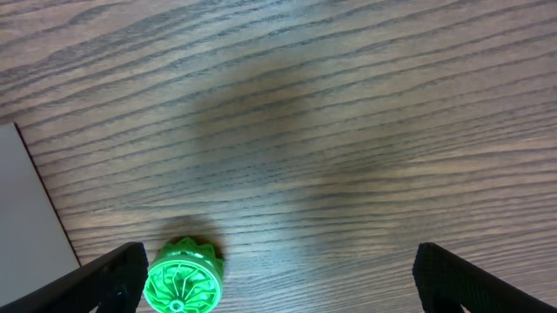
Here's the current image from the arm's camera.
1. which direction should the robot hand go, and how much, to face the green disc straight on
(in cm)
left: 6.1, down: 8.5
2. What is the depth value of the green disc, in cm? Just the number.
18.2
